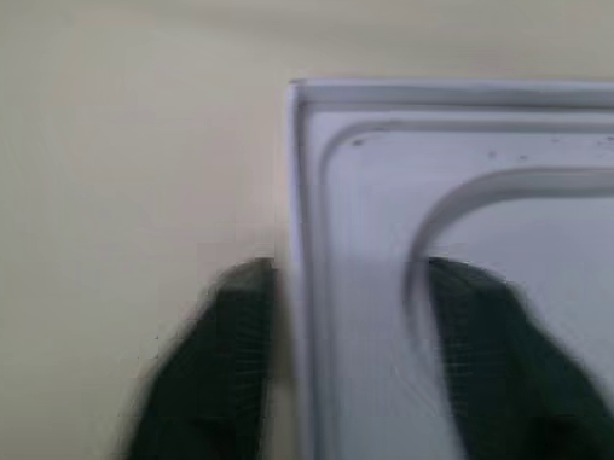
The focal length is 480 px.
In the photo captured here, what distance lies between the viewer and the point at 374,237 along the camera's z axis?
10.8 centimetres

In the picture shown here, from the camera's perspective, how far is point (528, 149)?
12.1cm

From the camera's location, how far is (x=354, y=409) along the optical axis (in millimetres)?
91

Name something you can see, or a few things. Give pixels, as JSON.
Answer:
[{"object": "box", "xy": [603, 285]}]

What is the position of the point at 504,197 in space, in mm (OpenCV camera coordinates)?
(48, -8, 117)

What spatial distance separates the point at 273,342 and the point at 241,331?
1.9 centimetres

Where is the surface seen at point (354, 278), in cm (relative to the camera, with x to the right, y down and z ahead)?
(1.0, 1.1, 10.4)

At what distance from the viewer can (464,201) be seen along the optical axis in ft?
0.378

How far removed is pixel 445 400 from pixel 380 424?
0.53 inches

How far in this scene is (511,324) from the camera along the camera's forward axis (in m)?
0.073

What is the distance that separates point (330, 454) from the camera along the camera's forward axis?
0.087 m

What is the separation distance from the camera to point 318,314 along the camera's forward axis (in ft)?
0.323

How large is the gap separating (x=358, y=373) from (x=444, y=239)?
38mm

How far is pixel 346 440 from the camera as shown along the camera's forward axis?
88mm

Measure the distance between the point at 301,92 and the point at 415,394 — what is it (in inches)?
2.94
